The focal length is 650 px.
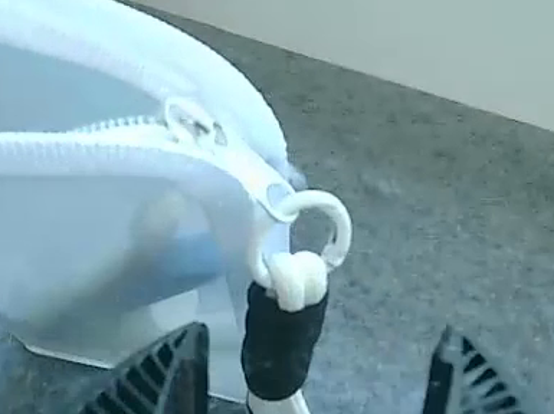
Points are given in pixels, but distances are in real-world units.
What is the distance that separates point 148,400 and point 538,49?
41.5 cm

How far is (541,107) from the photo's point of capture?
46.5cm

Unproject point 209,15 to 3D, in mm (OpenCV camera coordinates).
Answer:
(-57, -162, 551)

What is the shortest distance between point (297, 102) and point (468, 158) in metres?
0.126

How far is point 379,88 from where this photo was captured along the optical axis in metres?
0.498

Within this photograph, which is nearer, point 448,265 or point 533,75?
point 448,265

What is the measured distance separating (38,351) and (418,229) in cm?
21.8

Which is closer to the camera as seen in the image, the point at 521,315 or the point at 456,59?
the point at 521,315

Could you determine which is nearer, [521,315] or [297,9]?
[521,315]

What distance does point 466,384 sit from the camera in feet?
0.354

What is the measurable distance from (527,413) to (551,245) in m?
0.304

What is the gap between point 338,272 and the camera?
35.0cm

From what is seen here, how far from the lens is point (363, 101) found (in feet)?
1.582

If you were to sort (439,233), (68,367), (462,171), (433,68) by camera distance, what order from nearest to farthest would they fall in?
(68,367) < (439,233) < (462,171) < (433,68)

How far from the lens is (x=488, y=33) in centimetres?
45.1

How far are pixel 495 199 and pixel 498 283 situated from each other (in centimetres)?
7.3

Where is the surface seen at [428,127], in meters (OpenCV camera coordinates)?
(0.107, -0.056, 0.463)

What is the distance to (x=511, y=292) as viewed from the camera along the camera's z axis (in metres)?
0.349

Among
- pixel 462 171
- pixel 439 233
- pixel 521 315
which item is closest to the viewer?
pixel 521 315

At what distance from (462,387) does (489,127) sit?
0.389m

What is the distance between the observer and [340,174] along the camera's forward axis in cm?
41.6

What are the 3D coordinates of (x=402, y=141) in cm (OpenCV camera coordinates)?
(8.5, -4.5, 44.7)

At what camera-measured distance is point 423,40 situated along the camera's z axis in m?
0.476
